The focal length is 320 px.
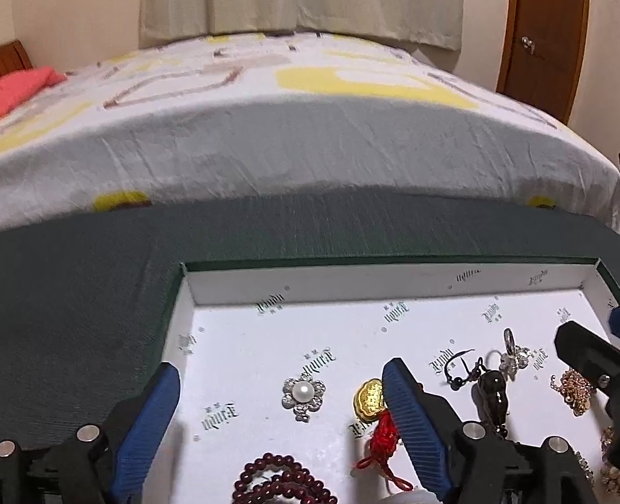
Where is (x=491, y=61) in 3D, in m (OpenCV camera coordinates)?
(1.139, -1.198, 1.508)

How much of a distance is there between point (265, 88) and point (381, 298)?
28.4 cm

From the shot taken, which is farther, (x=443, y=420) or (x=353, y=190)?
(x=353, y=190)

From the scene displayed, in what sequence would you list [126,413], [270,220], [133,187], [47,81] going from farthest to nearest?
[47,81] > [133,187] > [270,220] > [126,413]

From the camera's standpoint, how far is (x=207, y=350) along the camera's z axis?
0.17m

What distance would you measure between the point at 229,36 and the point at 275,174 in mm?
1401

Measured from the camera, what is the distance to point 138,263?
239mm

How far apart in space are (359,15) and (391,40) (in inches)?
8.77

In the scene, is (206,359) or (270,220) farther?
(270,220)

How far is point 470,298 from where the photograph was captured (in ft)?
0.66

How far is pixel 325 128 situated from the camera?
0.33 meters

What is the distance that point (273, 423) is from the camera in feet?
0.45

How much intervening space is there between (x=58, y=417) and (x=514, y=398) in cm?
27.0

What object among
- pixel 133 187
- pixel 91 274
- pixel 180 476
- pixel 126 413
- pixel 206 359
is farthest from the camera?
pixel 133 187

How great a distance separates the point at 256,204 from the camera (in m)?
0.32

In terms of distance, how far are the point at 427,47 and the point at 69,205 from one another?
1852mm

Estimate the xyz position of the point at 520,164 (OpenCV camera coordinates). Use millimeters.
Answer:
(284, -124, 355)

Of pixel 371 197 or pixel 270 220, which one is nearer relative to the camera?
pixel 270 220

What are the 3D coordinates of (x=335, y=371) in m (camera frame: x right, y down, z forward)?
(0.014, 0.062, 0.161)

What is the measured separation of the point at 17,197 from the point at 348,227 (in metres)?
0.43

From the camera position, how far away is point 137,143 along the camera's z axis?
1.018ft

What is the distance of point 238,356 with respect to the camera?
0.17 meters

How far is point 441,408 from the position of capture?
0.08m
